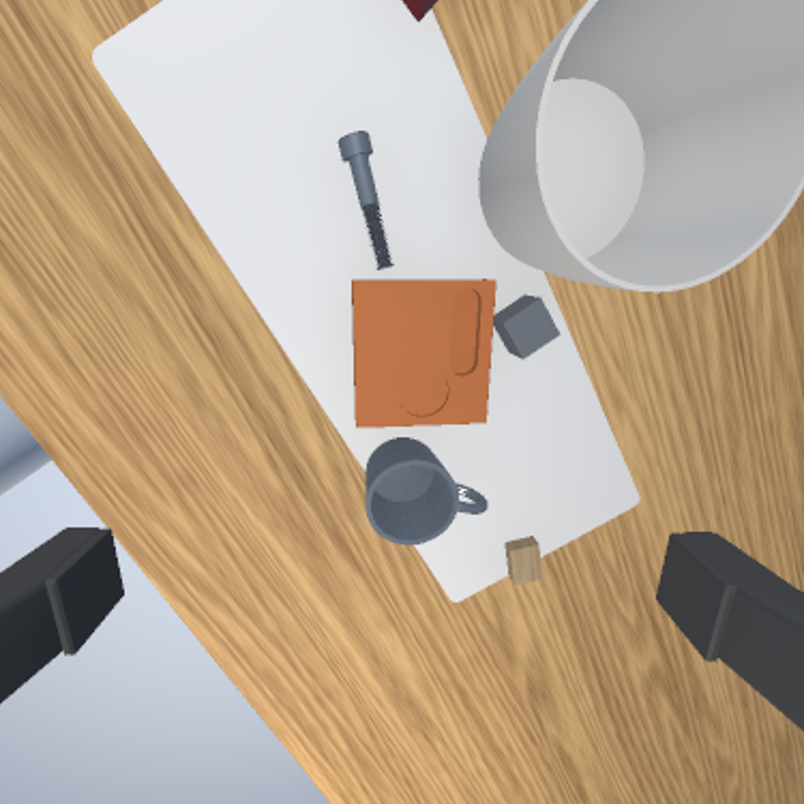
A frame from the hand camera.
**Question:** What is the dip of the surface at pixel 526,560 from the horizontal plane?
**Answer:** 1°

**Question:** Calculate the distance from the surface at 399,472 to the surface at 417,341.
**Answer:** 13.4 centimeters

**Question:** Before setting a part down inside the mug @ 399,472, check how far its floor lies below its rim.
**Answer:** 6.5 centimeters

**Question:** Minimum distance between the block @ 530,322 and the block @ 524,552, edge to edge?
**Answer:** 20.6 centimeters

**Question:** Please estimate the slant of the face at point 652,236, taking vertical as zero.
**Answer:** 6°

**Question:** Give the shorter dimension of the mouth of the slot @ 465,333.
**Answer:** 2.5 centimeters

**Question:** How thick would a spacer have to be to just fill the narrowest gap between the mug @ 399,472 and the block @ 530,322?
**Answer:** 11.5 centimeters

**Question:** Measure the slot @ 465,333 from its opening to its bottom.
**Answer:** 1.0 centimeters

